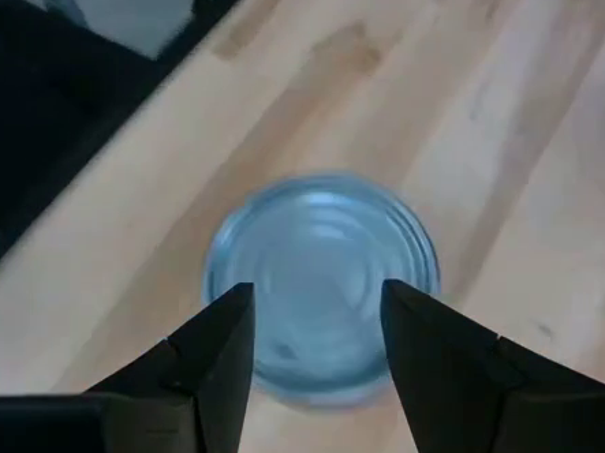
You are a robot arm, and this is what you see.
i need the depth for point (329, 437)
[m] Reply in plain English. Roughly 0.163 m from the viewpoint.
Point (245, 130) vs point (10, 382): is the first one farther from the camera? Yes
How distant is point (245, 130) from point (406, 194), in m? Reply in plain English. roughly 0.087 m
Does point (146, 261) or point (537, 26) sit farther from the camera? Reply in plain English. The farther one is point (537, 26).
Can you estimate how far point (213, 123) is from point (329, 437), in m? Reply in plain English. That's roughly 0.158 m.
In this picture, how far from the camera is point (213, 123), in m? Reply in plain English. About 0.231 m from the camera.
